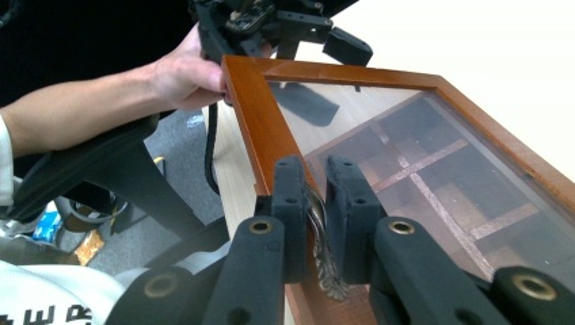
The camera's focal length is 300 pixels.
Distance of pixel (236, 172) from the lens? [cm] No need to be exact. 38 cm or so.
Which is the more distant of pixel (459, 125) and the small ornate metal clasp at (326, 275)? Looks like pixel (459, 125).
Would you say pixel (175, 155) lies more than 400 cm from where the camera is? no
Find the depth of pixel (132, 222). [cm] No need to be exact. That's 160 cm.
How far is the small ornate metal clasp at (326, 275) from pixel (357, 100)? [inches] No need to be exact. Around 6 in, point to point.
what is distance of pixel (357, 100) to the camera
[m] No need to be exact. Somewhere near 0.22 m.
